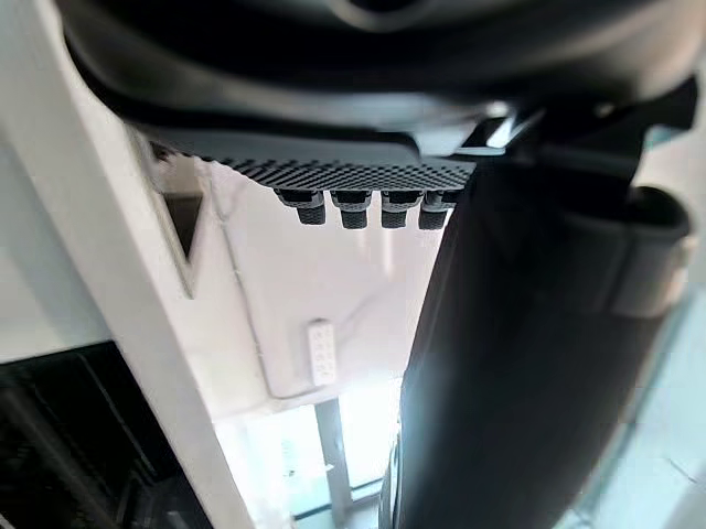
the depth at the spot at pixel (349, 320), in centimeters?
104.9 cm

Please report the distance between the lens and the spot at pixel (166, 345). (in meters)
0.260 m

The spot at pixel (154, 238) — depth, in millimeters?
270 mm

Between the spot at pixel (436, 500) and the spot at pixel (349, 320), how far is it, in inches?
39.0 in

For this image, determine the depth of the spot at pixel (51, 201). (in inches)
7.6 in

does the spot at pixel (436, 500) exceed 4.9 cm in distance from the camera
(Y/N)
Y

